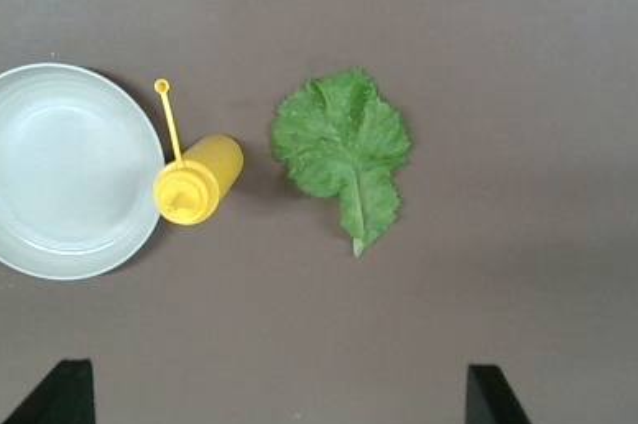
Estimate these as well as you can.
> If you trim the photo inward from its left edge, which gets cut off first, the green lettuce leaf or the yellow squeeze bottle near (189, 186)?
the yellow squeeze bottle
> If you stood facing the lens, would the green lettuce leaf be on your right compared to the yellow squeeze bottle near (189, 186)?
no
